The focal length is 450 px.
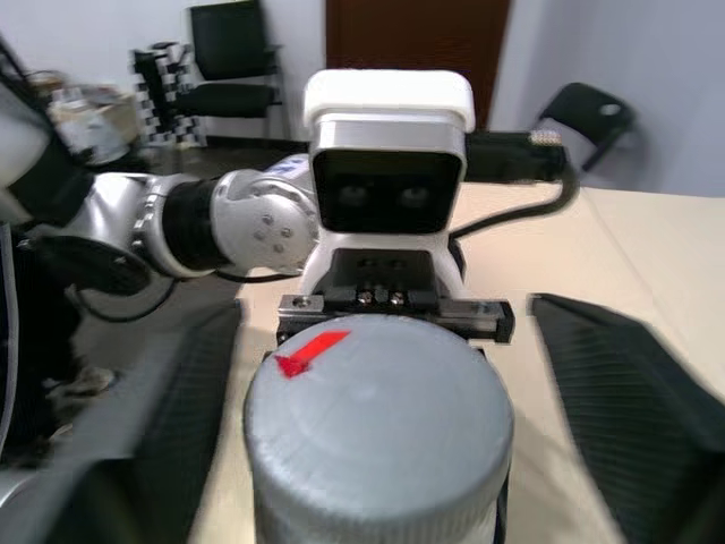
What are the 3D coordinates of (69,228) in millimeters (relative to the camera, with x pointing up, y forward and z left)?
(23, 268, 171)

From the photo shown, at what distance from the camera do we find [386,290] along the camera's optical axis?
133mm

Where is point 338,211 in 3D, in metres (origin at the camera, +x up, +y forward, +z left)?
(0.018, 0.143, 0.006)

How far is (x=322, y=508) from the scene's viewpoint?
61 millimetres

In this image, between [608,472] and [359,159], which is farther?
[359,159]

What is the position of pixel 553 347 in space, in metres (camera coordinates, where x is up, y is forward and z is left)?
(-0.016, 0.091, -0.040)

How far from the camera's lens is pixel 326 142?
116mm

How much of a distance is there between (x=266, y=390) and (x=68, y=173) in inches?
10.26

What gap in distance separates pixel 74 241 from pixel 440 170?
9.55 inches

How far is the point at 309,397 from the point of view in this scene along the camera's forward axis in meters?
0.074

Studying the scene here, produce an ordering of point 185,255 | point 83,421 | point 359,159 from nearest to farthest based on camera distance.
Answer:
point 83,421, point 359,159, point 185,255

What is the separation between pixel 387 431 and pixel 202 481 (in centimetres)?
3.0

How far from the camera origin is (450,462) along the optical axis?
0.066 meters

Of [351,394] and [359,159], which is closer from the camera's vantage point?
[351,394]

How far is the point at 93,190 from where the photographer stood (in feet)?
0.912

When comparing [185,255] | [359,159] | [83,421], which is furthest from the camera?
[185,255]

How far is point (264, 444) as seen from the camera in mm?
68

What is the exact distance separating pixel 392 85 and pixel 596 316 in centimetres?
7.8

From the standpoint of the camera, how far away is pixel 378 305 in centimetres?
12.9

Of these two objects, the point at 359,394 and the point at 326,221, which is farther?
the point at 326,221

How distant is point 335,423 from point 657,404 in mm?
47

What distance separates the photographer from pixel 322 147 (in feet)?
0.380

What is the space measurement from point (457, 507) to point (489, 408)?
0.058 ft
